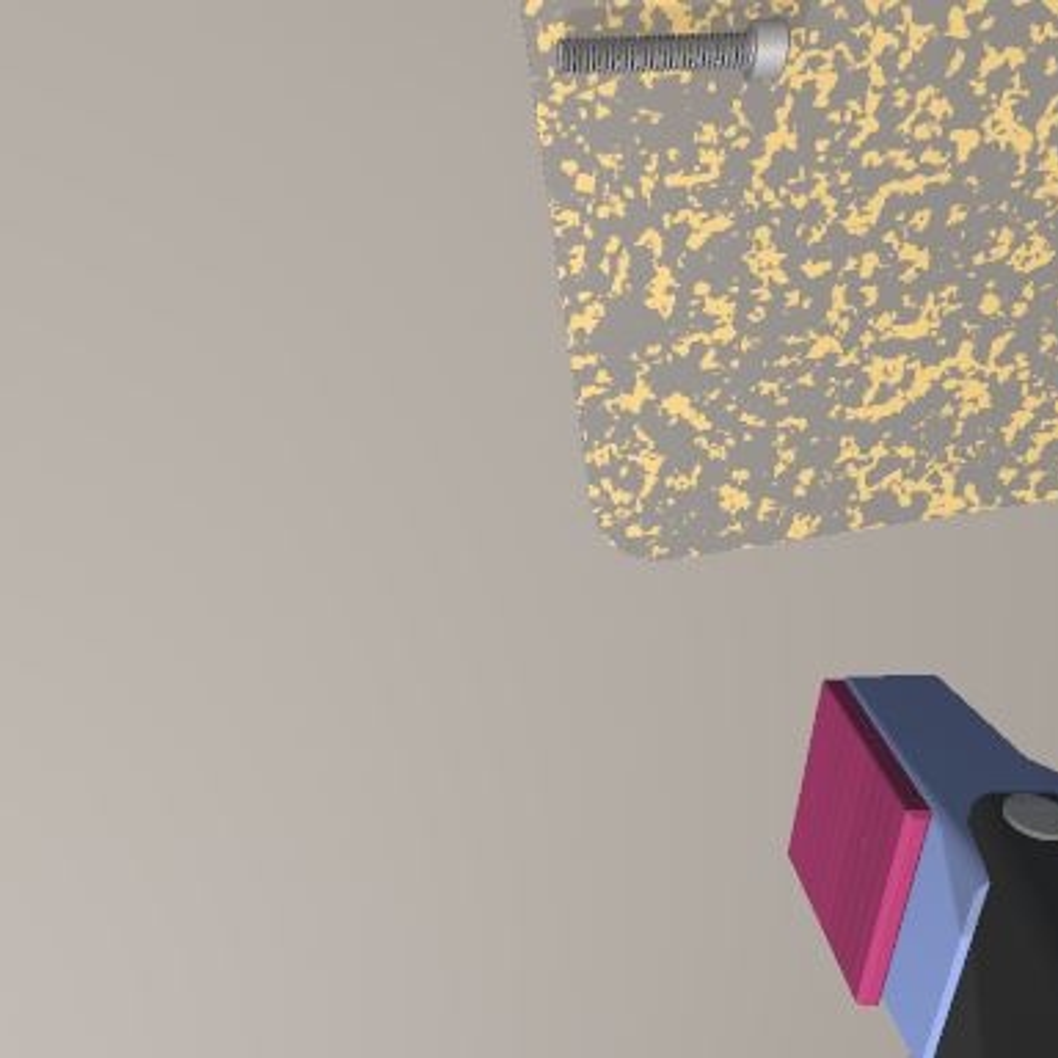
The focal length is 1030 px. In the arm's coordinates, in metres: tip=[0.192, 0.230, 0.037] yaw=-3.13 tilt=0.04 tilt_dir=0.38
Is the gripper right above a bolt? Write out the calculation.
Bolt: pixel (681, 50)
Spot straight below the gripper: (379, 391)
Offset right in the image ≈ 0.051 m
Offset up in the image ≈ 0.062 m
Image right, in the arm's axes = (cos(yaw), sin(yaw)) = (cos(-3.13), sin(-3.13)) = (-1.000, -0.012)
Image up, in the arm's axes = (-sin(yaw), cos(yaw)) = (0.012, -1.000)
Move = offset right · image right + offset up · image up = 0.051 · (-1.000, -0.012) + 0.062 · (0.012, -1.000) = (-0.050, -0.063) m
Target = tip + move = (0.192, 0.230) + (-0.050, -0.063) = (0.142, 0.167) m
Distance to move = √((-0.050)² + (-0.063)²) = 0.080 m
Lined up (within 0.02 m)? 0.080 ≥ 0.02, so no
